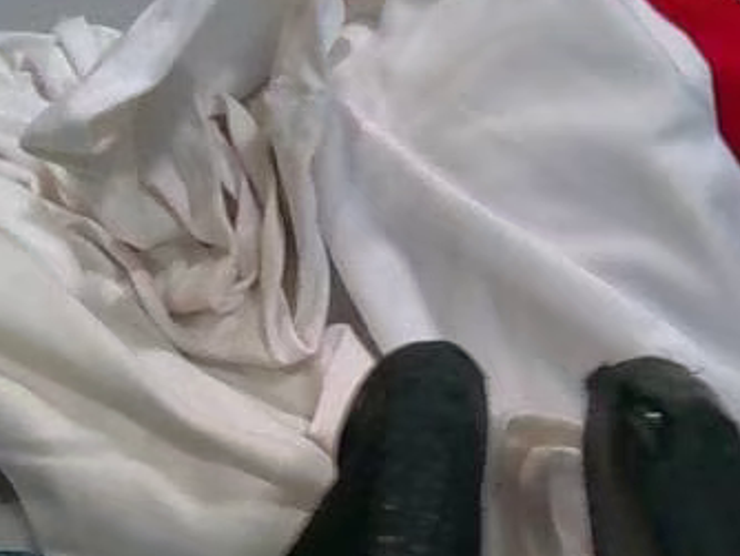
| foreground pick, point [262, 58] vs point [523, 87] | Point [523, 87]. |
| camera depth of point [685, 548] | 6.5 centimeters. |
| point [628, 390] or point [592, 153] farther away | Point [592, 153]. |
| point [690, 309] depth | 13.6 centimeters. |
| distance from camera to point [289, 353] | 17.6 centimeters. |
